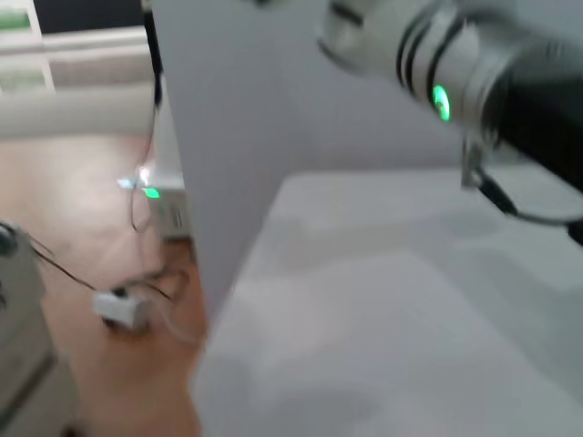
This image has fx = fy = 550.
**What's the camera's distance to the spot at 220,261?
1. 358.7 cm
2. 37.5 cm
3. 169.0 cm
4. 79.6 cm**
4

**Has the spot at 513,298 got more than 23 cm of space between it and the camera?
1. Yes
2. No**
1

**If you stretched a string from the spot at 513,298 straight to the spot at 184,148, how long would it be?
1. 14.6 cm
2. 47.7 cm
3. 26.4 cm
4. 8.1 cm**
2

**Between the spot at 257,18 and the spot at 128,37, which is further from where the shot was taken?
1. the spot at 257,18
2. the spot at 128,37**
2

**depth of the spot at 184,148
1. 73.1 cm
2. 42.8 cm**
1

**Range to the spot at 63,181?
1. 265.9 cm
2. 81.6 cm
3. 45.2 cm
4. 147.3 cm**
1

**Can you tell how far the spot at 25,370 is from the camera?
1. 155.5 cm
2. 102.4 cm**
2

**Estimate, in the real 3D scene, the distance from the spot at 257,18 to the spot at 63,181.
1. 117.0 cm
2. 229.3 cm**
2

